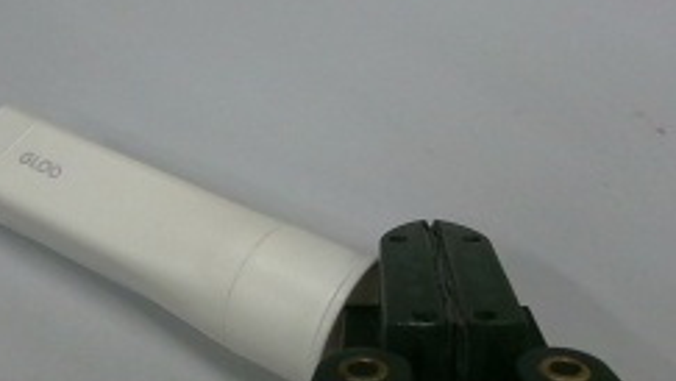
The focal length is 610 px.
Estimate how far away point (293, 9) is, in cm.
16.6
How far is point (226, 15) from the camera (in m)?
0.167
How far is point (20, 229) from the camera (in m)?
0.123
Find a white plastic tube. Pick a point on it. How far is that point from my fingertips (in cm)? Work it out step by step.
Where the fingertips would meet: at (425, 268), depth ≈ 11.2 cm
White plastic tube: at (254, 279), depth ≈ 8.6 cm
Forward = object depth − fingertip depth = 8.6 − 11.2 = -2.6 cm
Right of the fingertips ≈ -2.6 cm
Down from the fingertips ≈ 0.0 cm
Straight-line distance = √(forward² + right² + down²) = √((-2.6)² + (-2.6)² + 0.0²) = 3.7 cm
